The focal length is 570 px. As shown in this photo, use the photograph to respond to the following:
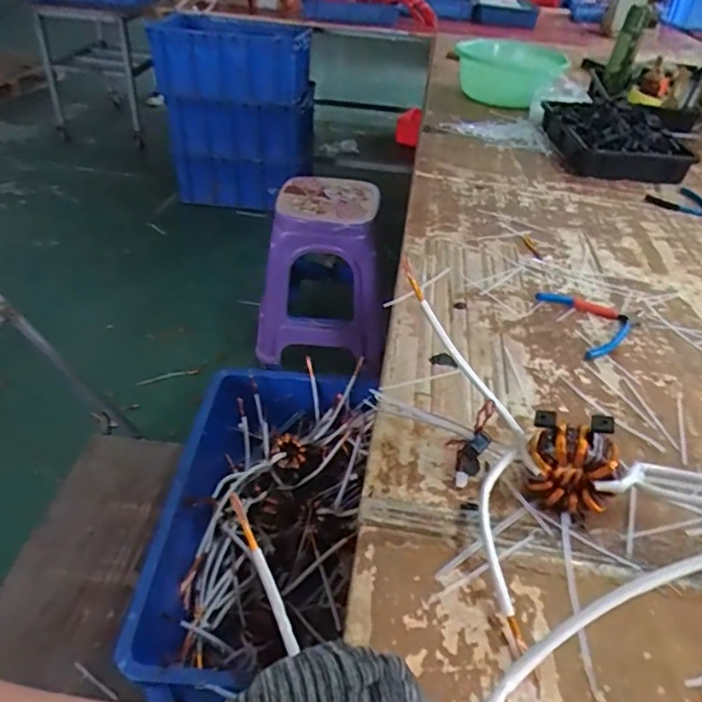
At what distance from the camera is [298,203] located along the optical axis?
5.239ft

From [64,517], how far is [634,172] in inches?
55.21

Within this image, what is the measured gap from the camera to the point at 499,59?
1621 mm

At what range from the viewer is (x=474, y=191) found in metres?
1.110

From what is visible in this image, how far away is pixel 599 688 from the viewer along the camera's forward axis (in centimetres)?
40.7

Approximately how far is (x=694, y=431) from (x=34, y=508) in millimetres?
1459

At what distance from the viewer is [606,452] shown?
483 millimetres

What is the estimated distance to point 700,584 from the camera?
473 millimetres

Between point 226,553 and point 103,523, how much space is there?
308 mm

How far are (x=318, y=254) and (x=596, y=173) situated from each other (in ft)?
2.333

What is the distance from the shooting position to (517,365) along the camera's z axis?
0.688m

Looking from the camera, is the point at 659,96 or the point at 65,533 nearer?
the point at 65,533

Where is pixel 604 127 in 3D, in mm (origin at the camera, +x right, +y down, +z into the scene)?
(544, -480, 1225)

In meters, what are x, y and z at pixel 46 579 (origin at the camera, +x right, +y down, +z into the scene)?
(-0.576, 0.433, 1.079)

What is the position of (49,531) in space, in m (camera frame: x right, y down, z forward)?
(-0.616, 0.370, 1.166)

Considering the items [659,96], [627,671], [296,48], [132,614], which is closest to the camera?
[627,671]

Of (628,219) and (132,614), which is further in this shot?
(628,219)

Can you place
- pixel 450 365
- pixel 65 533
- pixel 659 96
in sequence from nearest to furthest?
pixel 450 365, pixel 65 533, pixel 659 96

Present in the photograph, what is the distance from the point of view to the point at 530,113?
4.965 feet

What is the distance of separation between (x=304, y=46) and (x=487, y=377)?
2.133 metres

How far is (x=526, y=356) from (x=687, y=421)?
18.6cm

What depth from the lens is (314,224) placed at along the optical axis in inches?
58.80
